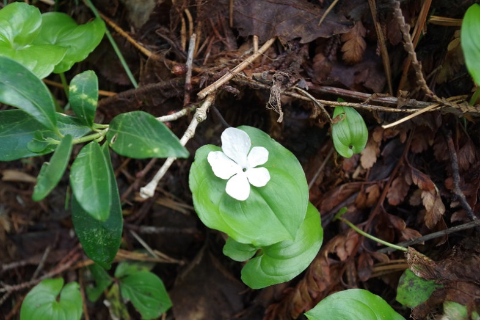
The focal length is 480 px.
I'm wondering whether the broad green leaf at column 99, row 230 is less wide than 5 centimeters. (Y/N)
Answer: Y
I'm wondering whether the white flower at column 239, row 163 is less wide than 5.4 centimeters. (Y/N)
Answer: Y
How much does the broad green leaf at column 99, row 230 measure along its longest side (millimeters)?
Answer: My estimate is 48 millimeters.
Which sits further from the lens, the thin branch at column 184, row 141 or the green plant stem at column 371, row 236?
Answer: The green plant stem is deeper.
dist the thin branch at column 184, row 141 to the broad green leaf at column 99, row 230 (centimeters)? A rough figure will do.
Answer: Somewhere around 5 centimeters.
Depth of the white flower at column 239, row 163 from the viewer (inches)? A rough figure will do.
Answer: The camera is 8 inches from the white flower at column 239, row 163.
